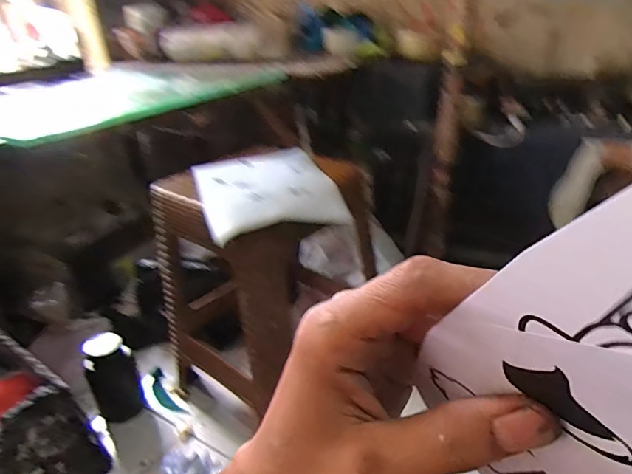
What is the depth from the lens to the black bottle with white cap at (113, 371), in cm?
94.4
